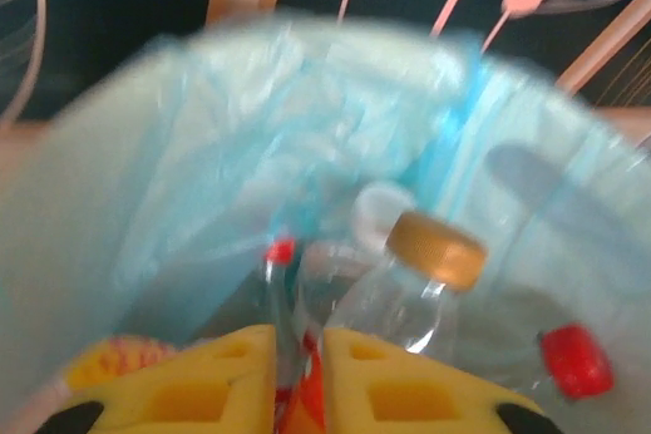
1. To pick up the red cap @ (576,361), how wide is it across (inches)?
roughly 1 inch
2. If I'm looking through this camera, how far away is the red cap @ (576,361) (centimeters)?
roughly 22 centimeters
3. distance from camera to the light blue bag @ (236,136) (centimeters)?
roughly 20 centimeters
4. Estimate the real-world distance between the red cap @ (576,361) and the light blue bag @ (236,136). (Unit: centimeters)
roughly 18 centimeters
